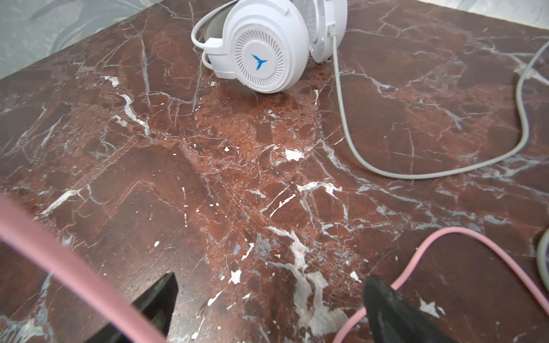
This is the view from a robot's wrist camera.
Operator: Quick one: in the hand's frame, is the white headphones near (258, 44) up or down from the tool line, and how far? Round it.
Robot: 4 in up
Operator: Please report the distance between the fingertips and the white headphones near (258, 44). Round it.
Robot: approx. 8 in
